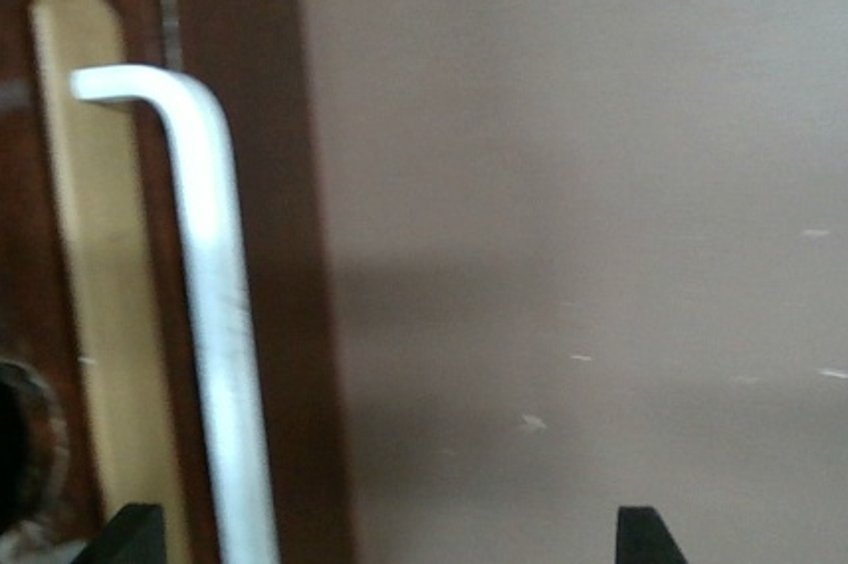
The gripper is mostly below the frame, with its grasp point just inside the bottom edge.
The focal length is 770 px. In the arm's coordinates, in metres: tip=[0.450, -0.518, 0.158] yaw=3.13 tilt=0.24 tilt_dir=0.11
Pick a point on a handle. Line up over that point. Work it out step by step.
Handle: at (218, 365)
Where the gripper would land: (509, 354)
Gap right in the image ≈ -0.046 m
Gap up in the image ≈ 0.034 m
Image right, in the arm's axes = (cos(yaw), sin(yaw)) = (cos(3.13), sin(3.13)) = (-1.000, 0.012)
Image up, in the arm's axes = (-sin(yaw), cos(yaw)) = (-0.012, -1.000)
Move = gap right * image right + gap up * image up = -0.046 * (-1.000, 0.012) + 0.034 * (-0.012, -1.000) = (0.046, -0.035) m
New position = tip + move = (0.450, -0.518) + (0.046, -0.035) = (0.496, -0.553) m
Distance to move = sqrt(0.046^2 + (-0.035)^2) = 0.058 m
Lined up already (within 0.02 m)? 0.058 >= 0.02, so no
